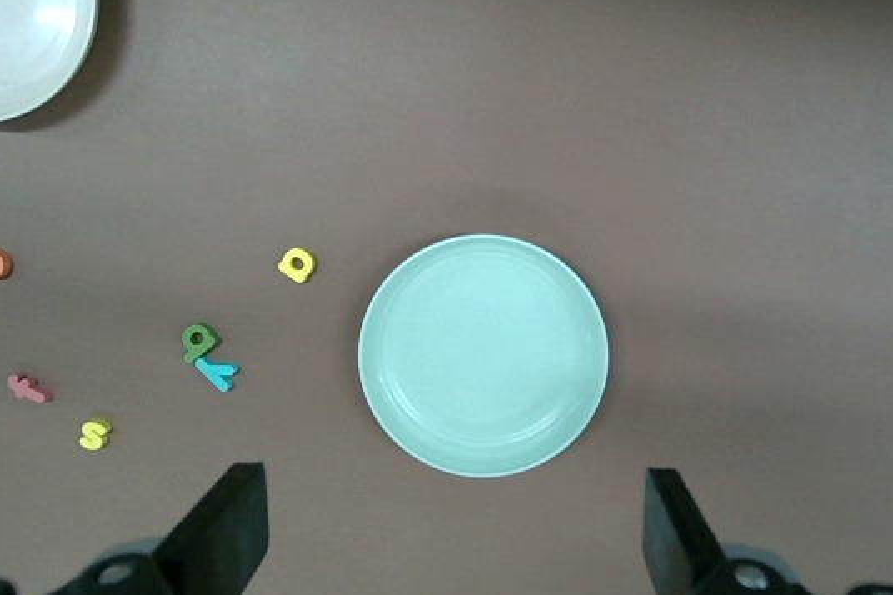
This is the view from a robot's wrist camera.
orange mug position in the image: can't see any orange mug
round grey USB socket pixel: not found
